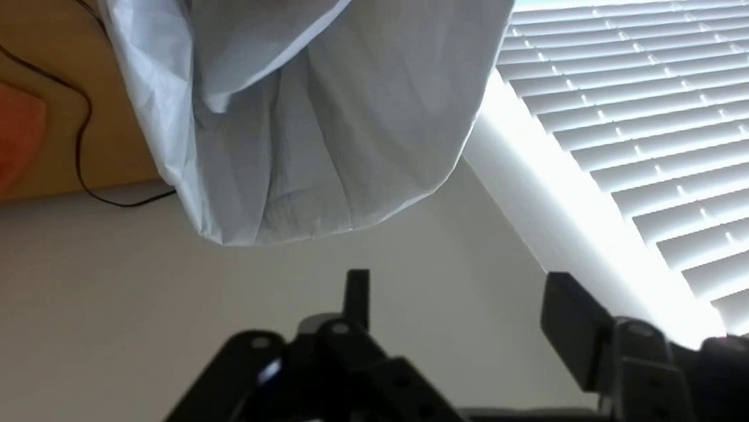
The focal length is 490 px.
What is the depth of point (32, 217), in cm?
62.6
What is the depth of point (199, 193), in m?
0.327
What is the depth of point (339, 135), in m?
0.400
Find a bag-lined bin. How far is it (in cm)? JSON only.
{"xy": [389, 135], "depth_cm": 39.5}
